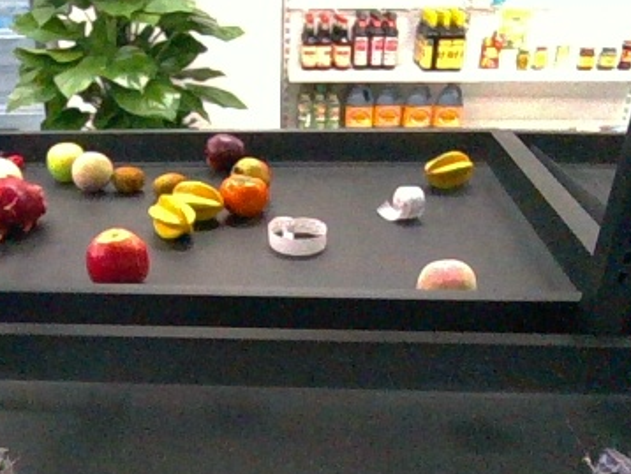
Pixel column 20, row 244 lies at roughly 1152 millimetres from the camera.
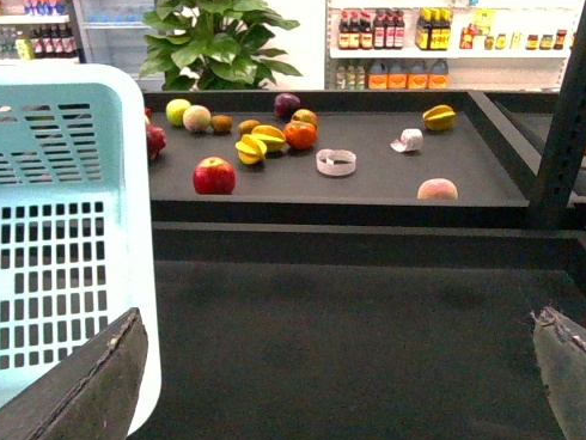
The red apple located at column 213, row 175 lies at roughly 1020 millimetres from the camera.
